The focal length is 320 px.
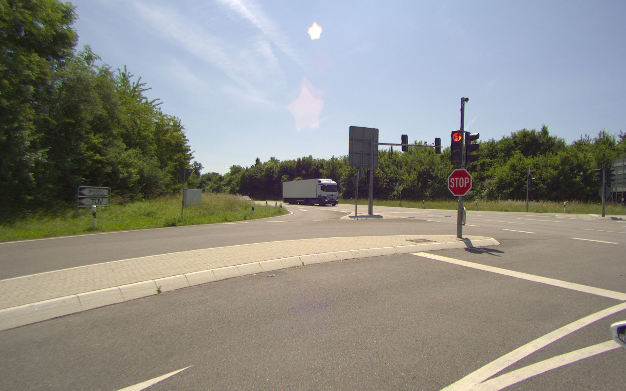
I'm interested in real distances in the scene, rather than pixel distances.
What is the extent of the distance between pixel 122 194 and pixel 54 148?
4.17 m

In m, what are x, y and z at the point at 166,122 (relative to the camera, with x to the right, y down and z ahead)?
(-11.99, -5.87, 25.87)

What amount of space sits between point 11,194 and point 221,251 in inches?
471

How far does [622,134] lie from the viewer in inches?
1810

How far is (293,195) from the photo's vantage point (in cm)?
5684

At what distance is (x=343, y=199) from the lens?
60269 millimetres

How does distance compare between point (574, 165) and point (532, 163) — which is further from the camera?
point (532, 163)

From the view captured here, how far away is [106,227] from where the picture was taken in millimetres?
13198

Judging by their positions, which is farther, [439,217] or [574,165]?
[574,165]

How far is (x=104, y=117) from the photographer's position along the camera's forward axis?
64.0ft

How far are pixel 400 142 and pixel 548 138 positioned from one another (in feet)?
134

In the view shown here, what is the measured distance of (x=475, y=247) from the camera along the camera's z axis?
9319 millimetres

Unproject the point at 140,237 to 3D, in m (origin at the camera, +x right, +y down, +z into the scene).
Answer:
(-5.97, 1.29, 10.93)

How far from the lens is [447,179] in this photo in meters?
11.4

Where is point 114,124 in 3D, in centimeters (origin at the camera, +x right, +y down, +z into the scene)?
(-1398, -491, 2239)

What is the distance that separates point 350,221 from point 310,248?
1002 centimetres

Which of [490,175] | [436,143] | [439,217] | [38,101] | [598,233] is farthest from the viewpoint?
[490,175]

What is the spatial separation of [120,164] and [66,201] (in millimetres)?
4098

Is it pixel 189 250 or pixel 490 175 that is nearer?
pixel 189 250

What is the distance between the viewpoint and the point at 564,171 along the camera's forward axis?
44289mm

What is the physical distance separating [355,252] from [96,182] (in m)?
16.8

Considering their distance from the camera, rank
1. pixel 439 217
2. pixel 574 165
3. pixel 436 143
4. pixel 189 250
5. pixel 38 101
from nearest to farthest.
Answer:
1. pixel 189 250
2. pixel 38 101
3. pixel 439 217
4. pixel 436 143
5. pixel 574 165

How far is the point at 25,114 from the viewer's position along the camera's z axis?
44.0ft
